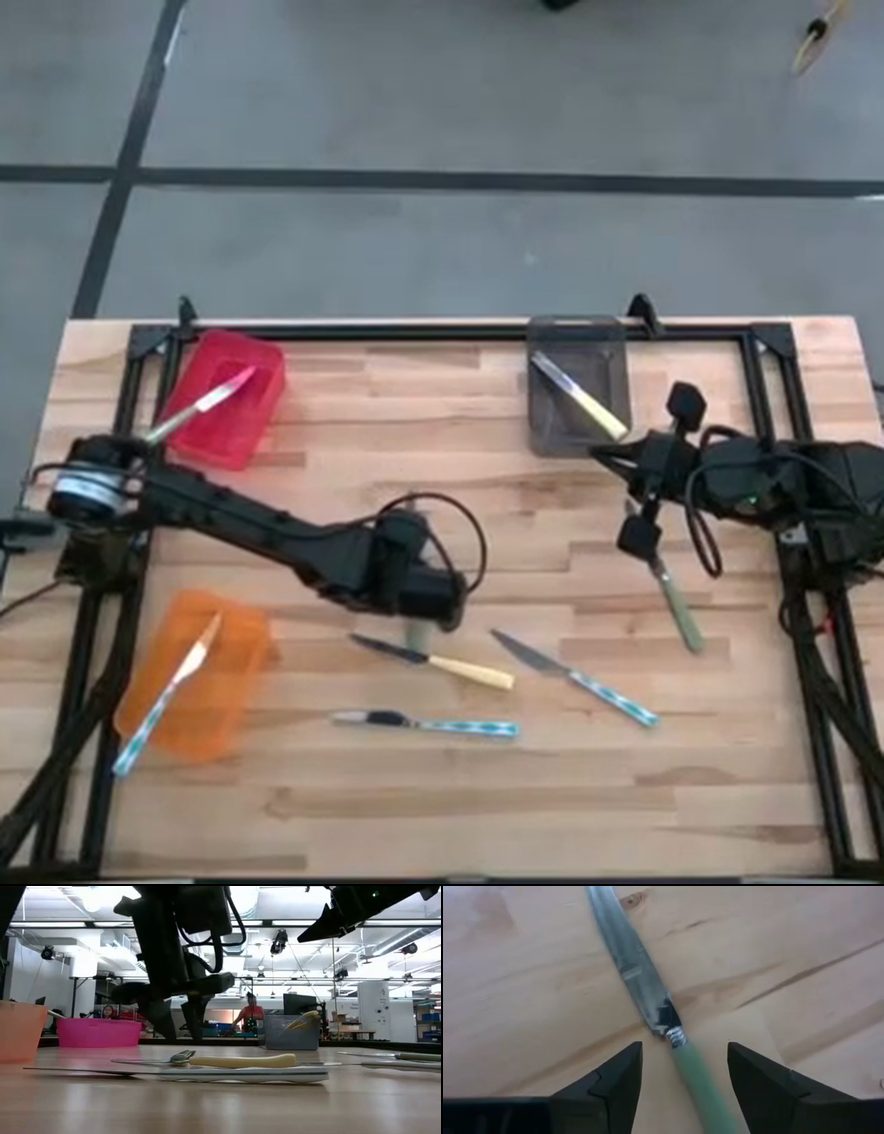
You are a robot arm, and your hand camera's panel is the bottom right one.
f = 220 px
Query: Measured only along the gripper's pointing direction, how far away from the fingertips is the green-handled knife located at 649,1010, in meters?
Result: 0.023 m
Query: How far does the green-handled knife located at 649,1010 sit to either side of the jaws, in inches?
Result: 0.8 in left
